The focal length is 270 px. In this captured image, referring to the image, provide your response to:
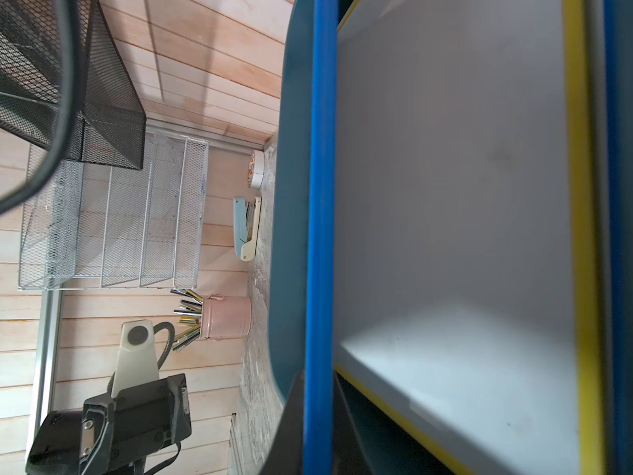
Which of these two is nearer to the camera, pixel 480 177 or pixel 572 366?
pixel 572 366

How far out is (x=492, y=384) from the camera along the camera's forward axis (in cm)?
10.9

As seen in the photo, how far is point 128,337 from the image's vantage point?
1.023 feet

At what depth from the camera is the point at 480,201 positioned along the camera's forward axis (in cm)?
11.4

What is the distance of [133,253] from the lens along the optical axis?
58.8cm

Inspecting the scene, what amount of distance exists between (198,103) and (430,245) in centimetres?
55.3

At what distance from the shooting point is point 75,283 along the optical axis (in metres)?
0.607

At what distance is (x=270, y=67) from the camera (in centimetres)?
41.2

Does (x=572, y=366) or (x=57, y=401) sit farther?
(x=57, y=401)

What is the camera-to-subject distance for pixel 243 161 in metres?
0.738

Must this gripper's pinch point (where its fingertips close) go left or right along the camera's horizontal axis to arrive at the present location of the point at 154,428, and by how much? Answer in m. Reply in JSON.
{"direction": "left", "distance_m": 0.172}

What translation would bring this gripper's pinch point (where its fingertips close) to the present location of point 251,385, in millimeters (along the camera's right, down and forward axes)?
(-151, 267, 518)

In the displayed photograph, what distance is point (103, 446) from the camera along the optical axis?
9.44 inches

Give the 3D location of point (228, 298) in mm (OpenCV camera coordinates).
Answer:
(-222, 142, 670)

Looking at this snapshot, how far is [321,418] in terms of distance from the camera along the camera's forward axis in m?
0.058

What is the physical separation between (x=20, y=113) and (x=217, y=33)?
0.263 meters

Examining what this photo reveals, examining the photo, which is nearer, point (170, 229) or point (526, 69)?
point (526, 69)

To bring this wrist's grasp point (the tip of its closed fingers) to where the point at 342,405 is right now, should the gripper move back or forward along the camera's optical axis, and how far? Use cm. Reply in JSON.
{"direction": "back", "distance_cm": 2.2}

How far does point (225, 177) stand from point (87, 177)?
28.7 cm

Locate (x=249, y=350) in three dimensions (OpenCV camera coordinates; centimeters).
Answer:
(-16.9, 26.1, 66.3)

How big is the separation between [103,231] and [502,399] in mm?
699

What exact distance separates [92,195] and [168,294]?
278 millimetres

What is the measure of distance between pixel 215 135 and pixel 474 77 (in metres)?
0.655

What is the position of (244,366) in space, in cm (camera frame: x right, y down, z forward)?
(-18.8, 31.4, 69.5)

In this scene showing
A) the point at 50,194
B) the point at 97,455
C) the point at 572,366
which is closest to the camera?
the point at 572,366

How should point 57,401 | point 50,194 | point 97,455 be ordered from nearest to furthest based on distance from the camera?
point 97,455
point 50,194
point 57,401

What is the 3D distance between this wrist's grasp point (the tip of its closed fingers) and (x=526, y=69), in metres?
0.134
